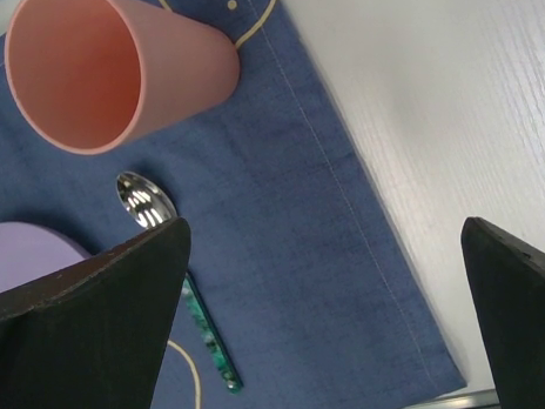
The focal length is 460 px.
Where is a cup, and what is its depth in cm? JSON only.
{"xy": [105, 67], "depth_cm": 29.4}
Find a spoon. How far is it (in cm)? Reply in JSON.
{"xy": [146, 202], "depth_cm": 36.8}
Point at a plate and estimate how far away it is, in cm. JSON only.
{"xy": [11, 253], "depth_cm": 42.6}
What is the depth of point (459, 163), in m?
0.316
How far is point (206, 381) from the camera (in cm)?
40.8
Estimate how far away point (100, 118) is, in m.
0.274
